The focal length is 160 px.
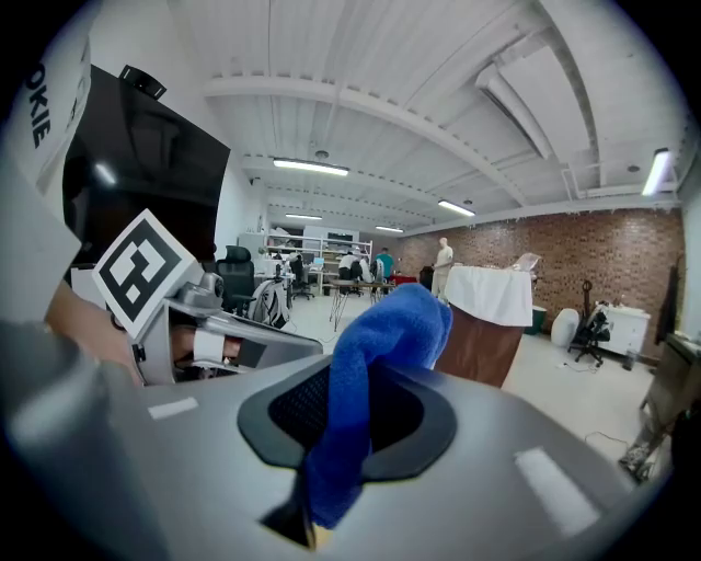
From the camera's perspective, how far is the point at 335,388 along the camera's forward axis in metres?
0.077

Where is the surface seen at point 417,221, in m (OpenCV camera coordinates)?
(2.075, -1.695, 4.900)

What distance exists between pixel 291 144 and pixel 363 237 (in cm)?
319.8

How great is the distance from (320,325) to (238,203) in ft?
9.181

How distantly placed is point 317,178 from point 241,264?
2.695 m

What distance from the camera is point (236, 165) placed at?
90.39 inches

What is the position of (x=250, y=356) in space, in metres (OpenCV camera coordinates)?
(-0.074, 0.059, 0.102)

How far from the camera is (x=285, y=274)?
2.685 metres

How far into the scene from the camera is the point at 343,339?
8.7 centimetres

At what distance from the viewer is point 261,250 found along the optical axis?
2.622m

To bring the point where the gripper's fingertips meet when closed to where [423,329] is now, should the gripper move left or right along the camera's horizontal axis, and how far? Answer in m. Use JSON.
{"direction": "right", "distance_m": 0.049}

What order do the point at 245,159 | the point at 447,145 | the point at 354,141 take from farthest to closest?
the point at 245,159
the point at 354,141
the point at 447,145

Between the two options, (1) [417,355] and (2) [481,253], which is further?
(2) [481,253]

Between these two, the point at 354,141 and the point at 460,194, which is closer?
the point at 354,141

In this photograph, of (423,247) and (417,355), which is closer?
(417,355)

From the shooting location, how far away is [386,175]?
122.50 inches

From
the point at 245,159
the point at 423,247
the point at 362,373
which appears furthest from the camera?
the point at 423,247

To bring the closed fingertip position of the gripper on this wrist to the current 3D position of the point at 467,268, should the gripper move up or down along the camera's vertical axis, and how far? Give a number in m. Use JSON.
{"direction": "up", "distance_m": 0.084}

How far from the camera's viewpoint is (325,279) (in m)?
4.812

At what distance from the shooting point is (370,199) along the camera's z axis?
14.165ft

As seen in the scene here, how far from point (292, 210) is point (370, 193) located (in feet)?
7.348

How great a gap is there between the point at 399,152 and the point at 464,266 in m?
2.550

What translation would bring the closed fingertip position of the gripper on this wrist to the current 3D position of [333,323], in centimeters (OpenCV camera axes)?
(-30.5, 75.0, 255.4)

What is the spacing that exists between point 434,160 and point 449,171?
466 millimetres

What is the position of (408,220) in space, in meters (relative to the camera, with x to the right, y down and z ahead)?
(1.757, -1.725, 4.932)

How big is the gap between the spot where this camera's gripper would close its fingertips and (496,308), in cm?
81.3

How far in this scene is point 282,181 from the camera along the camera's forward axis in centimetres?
342.6
